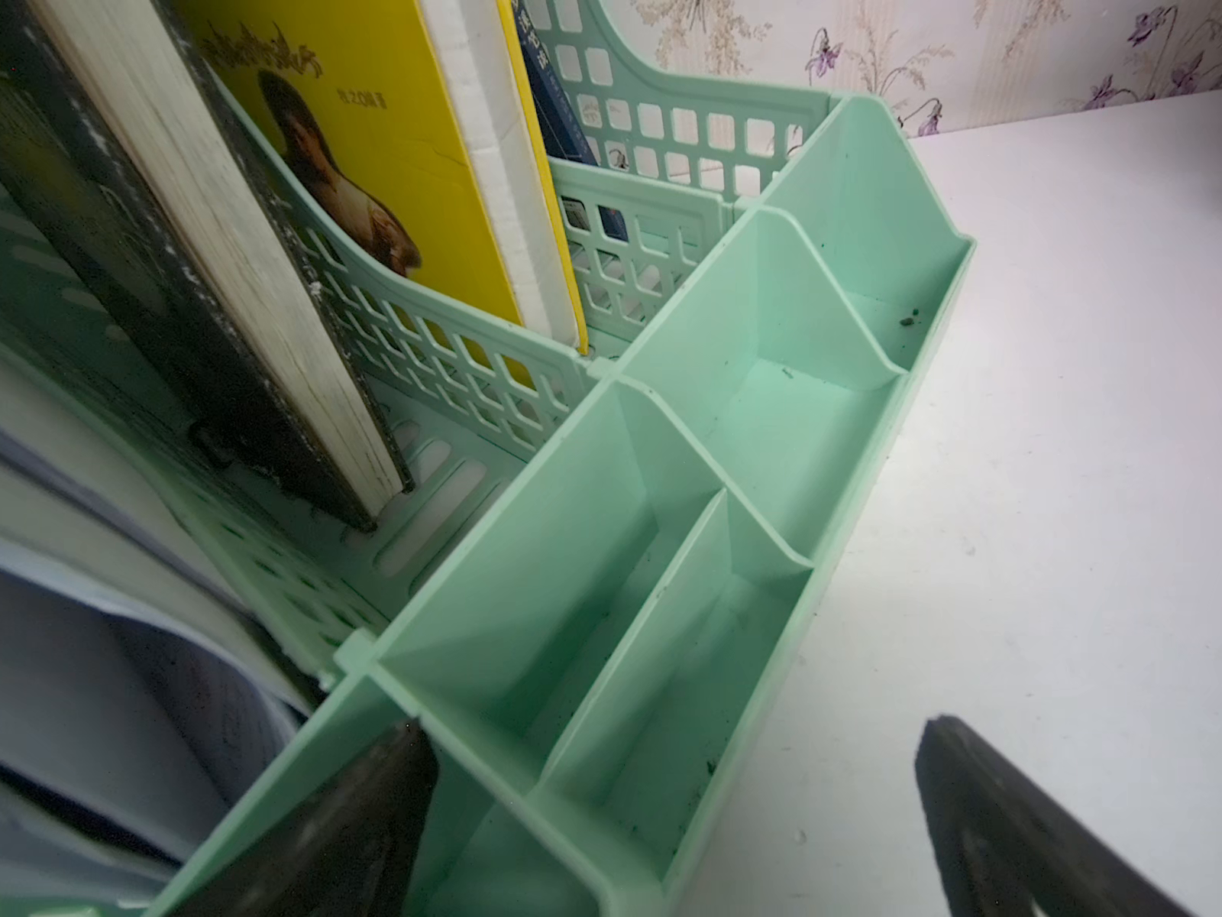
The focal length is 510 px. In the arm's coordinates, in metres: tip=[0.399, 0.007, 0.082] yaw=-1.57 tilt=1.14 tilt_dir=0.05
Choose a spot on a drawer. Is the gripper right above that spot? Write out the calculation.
Drawer: at (825, 436)
Where the gripper would land: (696, 774)
Offset right in the image ≈ 0.049 m
Offset up in the image ≈ 0.104 m
Image right, in the arm's axes = (cos(yaw), sin(yaw)) = (cos(-1.57), sin(-1.57)) = (0.001, -1.000)
Image up, in the arm's axes = (-sin(yaw), cos(yaw)) = (1.000, 0.001)
Move = offset right * image right + offset up * image up = 0.049 * (0.001, -1.000) + 0.104 * (1.000, 0.001) = (0.104, -0.049) m
New position = tip + move = (0.399, 0.007) + (0.104, -0.049) = (0.503, -0.042) m
Distance to move = sqrt(0.104^2 + (-0.049)^2) = 0.115 m
Lined up (within 0.02 m)? 0.115 >= 0.02, so no
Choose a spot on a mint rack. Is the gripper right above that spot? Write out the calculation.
Mint rack: at (848, 260)
Where the gripper would land: (696, 774)
Offset right in the image ≈ 0.079 m
Offset up in the image ≈ 0.205 m
Image right, in the arm's axes = (cos(yaw), sin(yaw)) = (cos(-1.57), sin(-1.57)) = (0.001, -1.000)
Image up, in the arm's axes = (-sin(yaw), cos(yaw)) = (1.000, 0.001)
Move = offset right * image right + offset up * image up = 0.079 * (0.001, -1.000) + 0.205 * (1.000, 0.001) = (0.205, -0.079) m
New position = tip + move = (0.399, 0.007) + (0.205, -0.079) = (0.604, -0.072) m
Distance to move = sqrt(0.205^2 + (-0.079)^2) = 0.220 m
Lined up (within 0.02 m)? 0.220 >= 0.02, so no
